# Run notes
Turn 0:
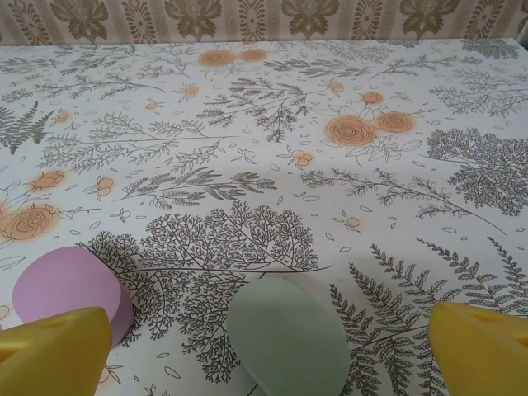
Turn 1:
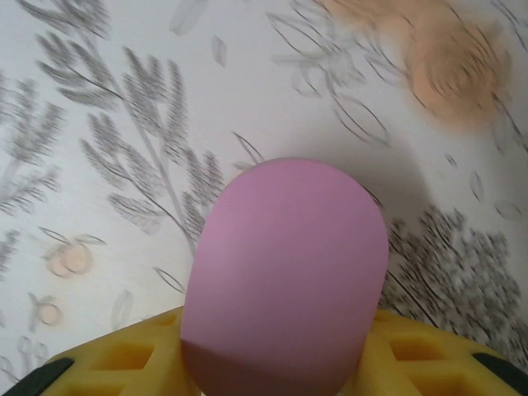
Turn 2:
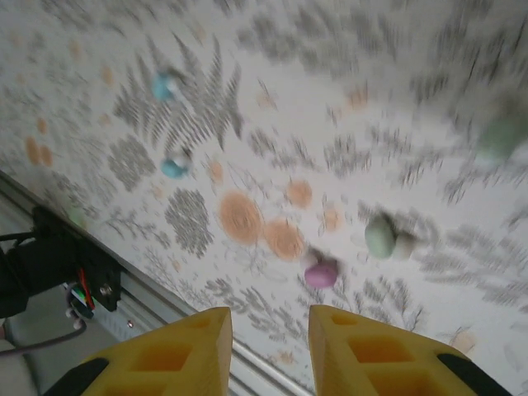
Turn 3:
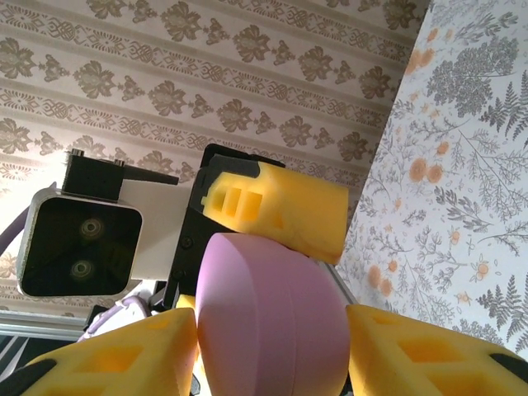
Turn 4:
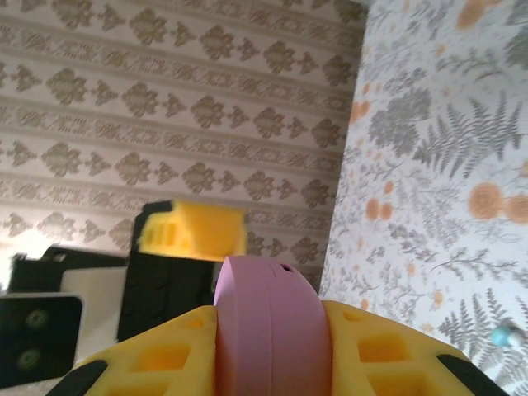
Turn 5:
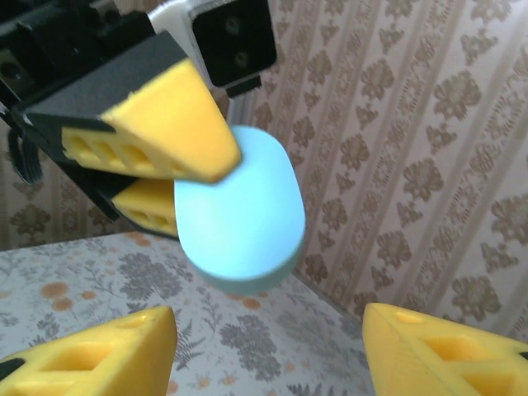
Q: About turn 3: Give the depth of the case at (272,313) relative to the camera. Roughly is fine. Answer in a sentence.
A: The range from the camera to the case at (272,313) is 0.07m.
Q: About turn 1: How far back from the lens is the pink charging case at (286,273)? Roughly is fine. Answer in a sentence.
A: The estimated depth of the pink charging case at (286,273) from the camera is 0.07m.
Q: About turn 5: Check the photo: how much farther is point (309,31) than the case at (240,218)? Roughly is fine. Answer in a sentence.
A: Along the viewing axis, point (309,31) lies beyond the case at (240,218) by 0.59m.
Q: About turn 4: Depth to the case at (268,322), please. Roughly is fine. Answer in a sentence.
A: The z-distance from the camera to the case at (268,322) is 0.07m.
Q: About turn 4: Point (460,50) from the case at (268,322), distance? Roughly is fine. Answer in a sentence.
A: A straight line from point (460,50) to the case at (268,322) would be 0.47m long.
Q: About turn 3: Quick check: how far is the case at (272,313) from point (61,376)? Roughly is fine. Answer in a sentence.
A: Going straight from the case at (272,313) to point (61,376) covers 0.04m.
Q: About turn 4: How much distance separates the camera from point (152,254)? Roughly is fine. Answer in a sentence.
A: Relative to the camera, point (152,254) sits at a depth of 0.19m.
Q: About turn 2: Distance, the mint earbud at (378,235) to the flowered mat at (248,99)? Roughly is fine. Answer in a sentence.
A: The flowered mat at (248,99) lies at a distance from the mint earbud at (378,235) of about 0.12m.
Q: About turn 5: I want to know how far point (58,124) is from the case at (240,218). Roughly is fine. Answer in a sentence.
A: In the real scene, point (58,124) and the case at (240,218) are separated by 0.07m, point to point.
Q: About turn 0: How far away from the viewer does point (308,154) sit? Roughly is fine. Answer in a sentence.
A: The camera is separated from point (308,154) by 0.25m.
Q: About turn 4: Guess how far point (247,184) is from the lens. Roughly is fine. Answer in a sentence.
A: Looking through the camera, point (247,184) is about 0.73m away.
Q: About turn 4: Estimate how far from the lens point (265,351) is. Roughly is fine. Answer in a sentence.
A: The distance between the lens and point (265,351) is 0.07m.
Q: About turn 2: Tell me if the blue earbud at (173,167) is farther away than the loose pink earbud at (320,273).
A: Yes.
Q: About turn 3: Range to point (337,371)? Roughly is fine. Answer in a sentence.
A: By my estimate, point (337,371) is 0.07m from the camera.
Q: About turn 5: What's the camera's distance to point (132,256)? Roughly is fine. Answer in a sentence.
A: The distance from the camera to point (132,256) is 0.66m.
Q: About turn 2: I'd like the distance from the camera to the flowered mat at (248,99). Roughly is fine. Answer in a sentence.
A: The flowered mat at (248,99) appears at a camera distance of 0.22m.
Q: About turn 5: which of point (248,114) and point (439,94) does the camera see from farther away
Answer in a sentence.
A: When point (248,114) and point (439,94) are compared by camera distance, the farther is point (248,114).
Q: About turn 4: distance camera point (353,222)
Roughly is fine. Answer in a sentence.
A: Point (353,222) lies at roughly 0.61m from the camera.
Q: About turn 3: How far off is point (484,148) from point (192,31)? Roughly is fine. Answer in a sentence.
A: The 3D distance between point (192,31) and point (484,148) comes to 0.52m.
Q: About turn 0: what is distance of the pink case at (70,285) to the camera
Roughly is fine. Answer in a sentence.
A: Relative to the camera, the pink case at (70,285) sits at a depth of 0.16m.
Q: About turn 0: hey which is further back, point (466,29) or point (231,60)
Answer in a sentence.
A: Of the two, point (466,29) and point (231,60), the farther is point (466,29).
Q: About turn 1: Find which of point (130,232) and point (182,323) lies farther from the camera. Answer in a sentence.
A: Of point (130,232) and point (182,323), the one farther from the camera is point (130,232).
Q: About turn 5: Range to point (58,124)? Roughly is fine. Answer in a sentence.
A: Seen from the camera, point (58,124) lies at a depth of 0.10m.
